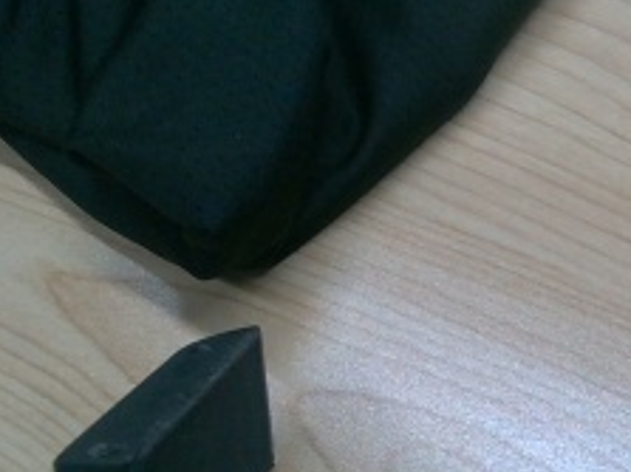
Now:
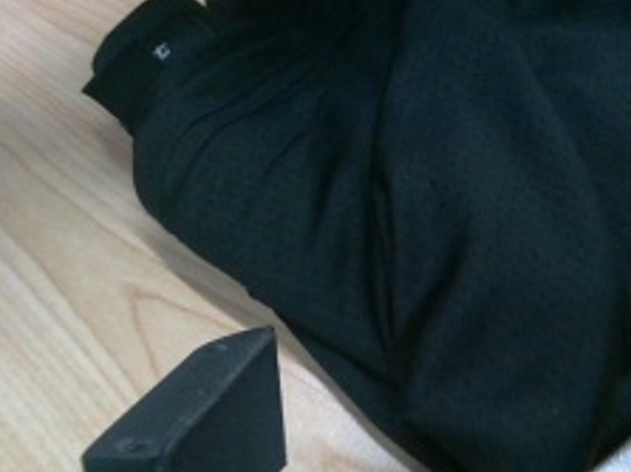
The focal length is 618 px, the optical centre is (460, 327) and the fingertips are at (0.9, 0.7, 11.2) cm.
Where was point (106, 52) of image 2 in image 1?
out of view
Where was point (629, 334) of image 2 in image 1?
[338, 95]
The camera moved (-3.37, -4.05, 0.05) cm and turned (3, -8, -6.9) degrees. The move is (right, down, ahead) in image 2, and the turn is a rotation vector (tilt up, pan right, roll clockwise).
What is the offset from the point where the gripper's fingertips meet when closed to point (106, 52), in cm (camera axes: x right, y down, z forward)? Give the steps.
Match in image 1: out of view, so can't triangulate
Depth ~ 16.2 cm
Right of the camera ~ -9.4 cm
Down from the camera ~ -7.3 cm
From the fingertips = (right, down, depth) - fingertips = (-9.4, -7.3, 16.2) - (0.9, 0.7, 11.2) = (-10.3, -8.0, 5.0) cm
Would the fingertips close on that exact spot? no
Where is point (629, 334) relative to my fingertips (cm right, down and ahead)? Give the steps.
Match in image 1: (338, 95)
Lens distortion: small
Corrected for the turn = (338, 95) rotated by (-3, 8, 6.9) degrees = (453, 127)
Shift in y = 127 - 334 = -207 px
Pixels from centre = 127 - 327 = -200 px
Depth = (focal length * move down - pixels from centre * move ahead) / shift = (618 * (-4.05) - (-200) * 0.05) / (-207) = (-2502.9 - (-10)) / (-207) = -2492.9 / (-207) = 12.0 cm
Right of the camera = (x - centre x) * depth / focal length = (629 - 460) * 12.0 / 618 = 3.3 cm
Down from the camera = (y - centre y) * depth / focal length = (334 - 327) * 12.0 / 618 = 0.1 cm
From the fingertips = (right, down, depth) - fingertips = (3.3, 0.1, 12.0) - (0.9, 0.7, 11.2) = (2.4, -0.6, 0.8) cm
Would the fingertips close on that exact spot? maybe
